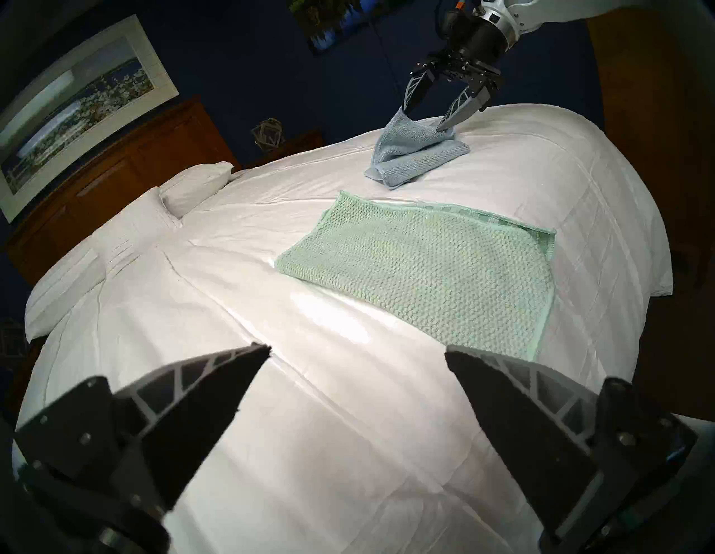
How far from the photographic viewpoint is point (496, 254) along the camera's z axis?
0.227m

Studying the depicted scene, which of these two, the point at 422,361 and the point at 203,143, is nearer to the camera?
the point at 422,361

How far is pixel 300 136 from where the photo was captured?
1.824 m

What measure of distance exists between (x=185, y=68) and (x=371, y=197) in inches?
83.94

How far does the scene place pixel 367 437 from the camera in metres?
0.163

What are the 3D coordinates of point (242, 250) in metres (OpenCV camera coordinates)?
(-0.183, -0.040, 0.430)

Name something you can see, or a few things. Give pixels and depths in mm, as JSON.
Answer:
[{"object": "green towel", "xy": [425, 270], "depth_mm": 231}]

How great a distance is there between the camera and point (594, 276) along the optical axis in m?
0.266

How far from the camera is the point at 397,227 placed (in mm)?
287

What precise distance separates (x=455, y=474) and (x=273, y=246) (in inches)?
13.43

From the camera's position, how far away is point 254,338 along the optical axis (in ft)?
0.804

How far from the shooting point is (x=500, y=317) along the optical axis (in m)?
0.194

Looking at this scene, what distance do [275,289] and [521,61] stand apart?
1.324 meters

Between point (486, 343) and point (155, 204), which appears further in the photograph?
point (155, 204)

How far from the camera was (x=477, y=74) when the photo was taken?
1.053 feet

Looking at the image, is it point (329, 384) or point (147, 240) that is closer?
point (329, 384)

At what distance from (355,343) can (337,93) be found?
5.878ft

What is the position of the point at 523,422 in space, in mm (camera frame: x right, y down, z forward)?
(45, 39, 66)
